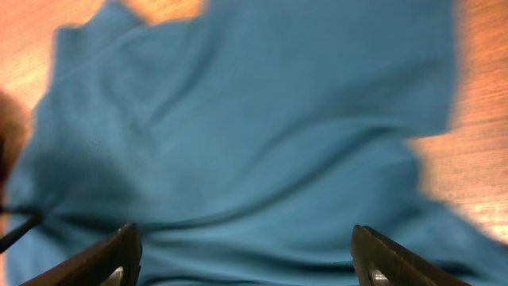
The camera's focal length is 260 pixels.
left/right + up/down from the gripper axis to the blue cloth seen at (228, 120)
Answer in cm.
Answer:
Left by 2.9 cm and down by 3.2 cm.
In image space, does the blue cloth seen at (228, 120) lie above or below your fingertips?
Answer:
Above.
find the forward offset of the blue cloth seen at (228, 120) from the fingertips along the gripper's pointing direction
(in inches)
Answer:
8.5 in.
